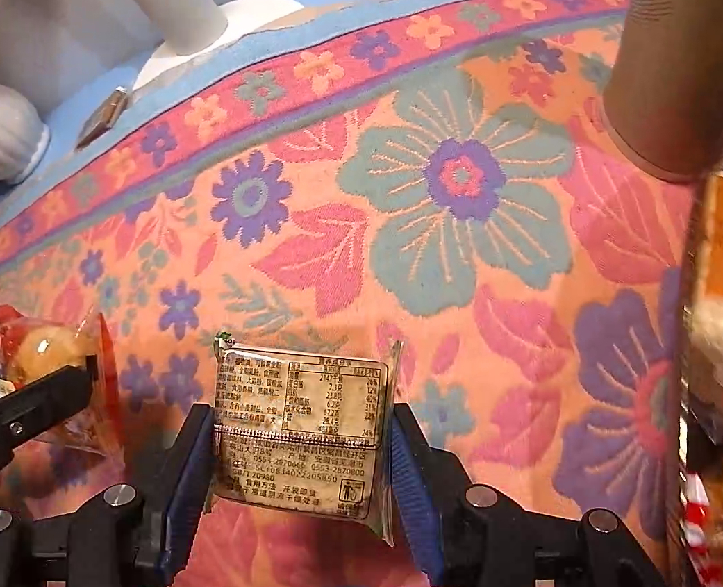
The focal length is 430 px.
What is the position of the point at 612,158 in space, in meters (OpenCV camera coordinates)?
(0.132, -0.068, 0.185)

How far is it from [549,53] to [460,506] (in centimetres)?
24.7

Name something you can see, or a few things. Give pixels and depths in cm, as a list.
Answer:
- flat green-edged snack packet [302,431]: 10.8 cm
- cake [48,354]: 13.6 cm

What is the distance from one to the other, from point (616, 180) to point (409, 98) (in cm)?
11.9

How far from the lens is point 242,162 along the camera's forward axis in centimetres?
23.1

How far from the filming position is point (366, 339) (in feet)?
0.62

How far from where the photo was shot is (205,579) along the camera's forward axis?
0.540 ft

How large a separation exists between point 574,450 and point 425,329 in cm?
8.5

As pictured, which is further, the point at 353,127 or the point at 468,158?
the point at 353,127

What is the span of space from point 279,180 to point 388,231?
0.07 metres

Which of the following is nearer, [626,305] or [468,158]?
[626,305]

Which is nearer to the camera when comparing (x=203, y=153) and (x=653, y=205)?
(x=653, y=205)

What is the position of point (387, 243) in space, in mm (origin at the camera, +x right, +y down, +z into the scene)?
(12, -23, 201)

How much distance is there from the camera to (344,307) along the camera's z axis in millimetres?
195

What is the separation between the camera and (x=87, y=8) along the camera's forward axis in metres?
0.26

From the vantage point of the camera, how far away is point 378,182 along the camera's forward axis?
0.692 feet

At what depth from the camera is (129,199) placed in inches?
9.77

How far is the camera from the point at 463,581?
0.216 ft
